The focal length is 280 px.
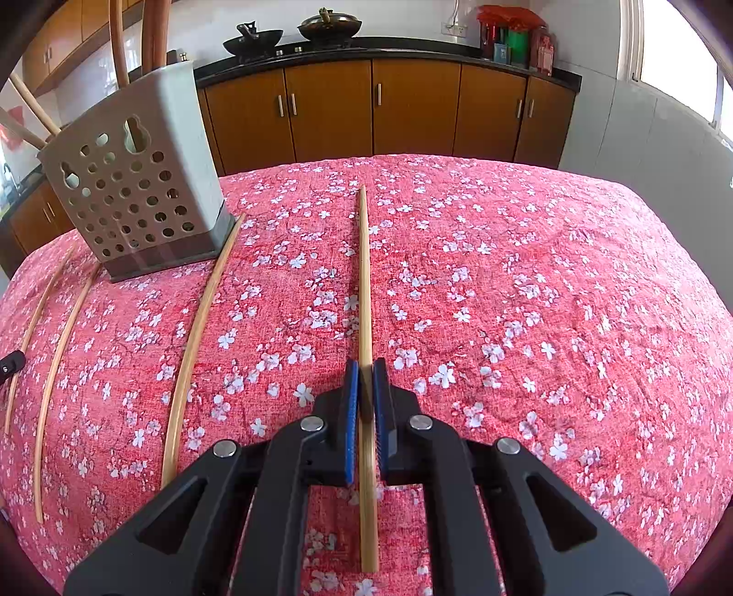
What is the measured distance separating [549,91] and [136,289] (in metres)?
1.81

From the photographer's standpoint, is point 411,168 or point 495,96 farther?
point 495,96

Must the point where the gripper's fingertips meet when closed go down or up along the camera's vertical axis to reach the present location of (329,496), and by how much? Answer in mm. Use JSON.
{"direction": "down", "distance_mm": 45}

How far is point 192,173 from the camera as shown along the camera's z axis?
146 mm

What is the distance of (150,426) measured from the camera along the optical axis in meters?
0.11

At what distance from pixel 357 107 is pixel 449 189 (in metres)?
1.15

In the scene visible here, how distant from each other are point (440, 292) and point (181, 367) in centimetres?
15.8

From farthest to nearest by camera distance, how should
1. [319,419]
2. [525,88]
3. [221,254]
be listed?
[525,88], [221,254], [319,419]

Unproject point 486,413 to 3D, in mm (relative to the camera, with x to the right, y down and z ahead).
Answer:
(56, 54, 116)

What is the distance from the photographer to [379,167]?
284 millimetres

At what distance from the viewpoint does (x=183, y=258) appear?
189 millimetres

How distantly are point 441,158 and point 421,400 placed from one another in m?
0.29

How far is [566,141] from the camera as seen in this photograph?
1.21 m

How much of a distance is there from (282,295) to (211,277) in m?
0.06

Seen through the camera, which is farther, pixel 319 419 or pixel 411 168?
pixel 411 168

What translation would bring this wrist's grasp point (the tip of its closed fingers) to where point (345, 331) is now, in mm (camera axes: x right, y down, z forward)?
(-12, -19, 21)

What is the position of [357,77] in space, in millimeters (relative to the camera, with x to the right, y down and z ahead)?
(-39, -980, 977)

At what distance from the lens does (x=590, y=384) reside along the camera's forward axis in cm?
11.8

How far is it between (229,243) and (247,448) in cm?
17.0

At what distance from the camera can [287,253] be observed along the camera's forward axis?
0.19 metres

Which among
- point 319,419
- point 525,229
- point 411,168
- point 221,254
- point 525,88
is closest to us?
point 319,419

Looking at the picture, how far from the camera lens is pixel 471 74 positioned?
964mm

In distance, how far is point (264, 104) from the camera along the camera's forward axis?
1.01m

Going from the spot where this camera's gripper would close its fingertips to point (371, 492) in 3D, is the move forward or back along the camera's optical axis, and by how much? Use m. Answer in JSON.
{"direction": "back", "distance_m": 0.034}

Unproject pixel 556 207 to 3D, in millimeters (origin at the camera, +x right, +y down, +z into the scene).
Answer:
(206, -98, 245)

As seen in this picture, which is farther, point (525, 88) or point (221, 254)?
point (525, 88)

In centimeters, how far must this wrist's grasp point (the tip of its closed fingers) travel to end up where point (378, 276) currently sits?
6.9
